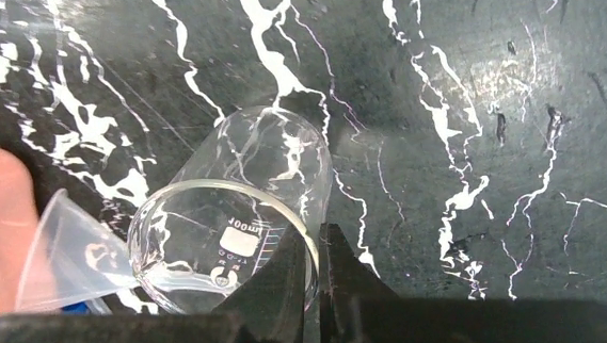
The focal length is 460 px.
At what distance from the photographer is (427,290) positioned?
237 millimetres

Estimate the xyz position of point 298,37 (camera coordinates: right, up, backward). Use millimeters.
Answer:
(-2, 55, -191)

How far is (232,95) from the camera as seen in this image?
0.207m

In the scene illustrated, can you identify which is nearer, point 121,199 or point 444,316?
point 444,316

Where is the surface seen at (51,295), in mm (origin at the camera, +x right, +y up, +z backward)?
(-129, -64, -240)

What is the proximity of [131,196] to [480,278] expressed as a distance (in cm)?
18.2

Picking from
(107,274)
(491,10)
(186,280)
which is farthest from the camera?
(107,274)

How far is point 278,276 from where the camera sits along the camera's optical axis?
0.318 feet

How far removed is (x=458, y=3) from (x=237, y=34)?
8.9 centimetres

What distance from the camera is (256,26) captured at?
0.628 ft

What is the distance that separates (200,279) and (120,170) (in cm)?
10.6

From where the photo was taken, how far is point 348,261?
0.106 m

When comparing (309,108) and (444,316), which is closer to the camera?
(444,316)

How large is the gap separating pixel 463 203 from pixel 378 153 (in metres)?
0.047

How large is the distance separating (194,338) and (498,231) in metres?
0.209

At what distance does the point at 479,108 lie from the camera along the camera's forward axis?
191 millimetres

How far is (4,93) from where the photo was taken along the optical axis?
0.734ft

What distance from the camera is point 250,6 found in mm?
188

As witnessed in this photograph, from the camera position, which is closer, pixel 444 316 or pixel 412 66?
pixel 444 316

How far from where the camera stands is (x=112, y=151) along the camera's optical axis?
22.9 cm

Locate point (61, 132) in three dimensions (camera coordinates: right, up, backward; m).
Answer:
(-0.118, 0.019, -0.228)

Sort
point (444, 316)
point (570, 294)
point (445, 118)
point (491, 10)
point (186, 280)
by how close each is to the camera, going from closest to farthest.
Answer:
point (444, 316) < point (186, 280) < point (491, 10) < point (445, 118) < point (570, 294)

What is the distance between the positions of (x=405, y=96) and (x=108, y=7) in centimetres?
13.1
